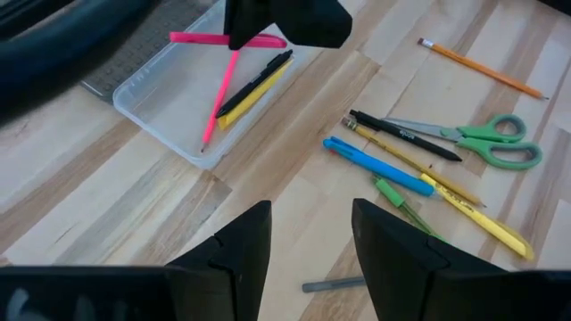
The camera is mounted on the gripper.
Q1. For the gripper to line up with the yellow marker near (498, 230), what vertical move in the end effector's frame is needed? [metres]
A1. down: 0.119

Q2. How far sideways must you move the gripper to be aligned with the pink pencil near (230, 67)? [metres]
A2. left: 0.083

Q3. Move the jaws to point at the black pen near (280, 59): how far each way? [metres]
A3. left: 0.020, then up: 0.055

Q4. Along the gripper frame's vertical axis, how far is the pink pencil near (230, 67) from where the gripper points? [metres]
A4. up: 0.045

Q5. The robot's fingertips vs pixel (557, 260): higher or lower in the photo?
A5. higher

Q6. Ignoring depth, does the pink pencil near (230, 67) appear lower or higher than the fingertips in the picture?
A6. higher

